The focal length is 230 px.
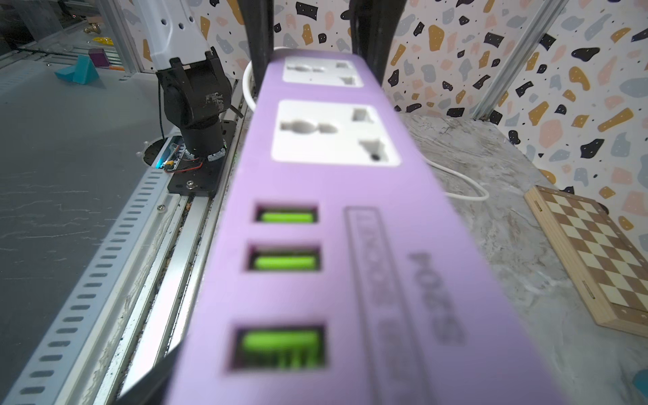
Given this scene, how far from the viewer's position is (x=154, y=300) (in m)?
0.265

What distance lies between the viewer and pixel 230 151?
1.431ft

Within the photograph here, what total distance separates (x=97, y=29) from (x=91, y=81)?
35.3 centimetres

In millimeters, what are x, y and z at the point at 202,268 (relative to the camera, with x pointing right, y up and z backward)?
(-149, -80, -289)

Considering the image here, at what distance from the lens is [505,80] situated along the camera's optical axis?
65.9 cm

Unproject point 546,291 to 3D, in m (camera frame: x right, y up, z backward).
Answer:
(0.335, -0.124, -0.333)

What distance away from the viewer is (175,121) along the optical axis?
334 millimetres

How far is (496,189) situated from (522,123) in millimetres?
299

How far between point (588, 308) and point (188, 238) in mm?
571

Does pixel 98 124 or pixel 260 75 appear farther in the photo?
pixel 98 124

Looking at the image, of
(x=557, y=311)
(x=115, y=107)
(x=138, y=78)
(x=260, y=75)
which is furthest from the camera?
(x=138, y=78)

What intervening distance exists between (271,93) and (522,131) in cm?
80.3

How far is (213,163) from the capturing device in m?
0.397

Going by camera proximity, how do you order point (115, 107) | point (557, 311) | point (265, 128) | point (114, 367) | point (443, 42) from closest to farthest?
point (265, 128), point (114, 367), point (557, 311), point (115, 107), point (443, 42)

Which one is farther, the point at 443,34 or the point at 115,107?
the point at 443,34

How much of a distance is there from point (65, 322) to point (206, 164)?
24.5 centimetres

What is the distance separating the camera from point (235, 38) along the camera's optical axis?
22.52 inches

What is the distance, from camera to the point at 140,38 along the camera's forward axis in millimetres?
550

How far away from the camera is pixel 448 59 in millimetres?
633

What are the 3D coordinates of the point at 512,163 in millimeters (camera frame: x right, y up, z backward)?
(470, 84, -550)

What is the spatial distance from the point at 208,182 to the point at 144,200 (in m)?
0.091

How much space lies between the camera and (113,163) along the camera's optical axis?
37.5 centimetres

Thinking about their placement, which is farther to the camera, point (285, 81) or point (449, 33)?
point (449, 33)
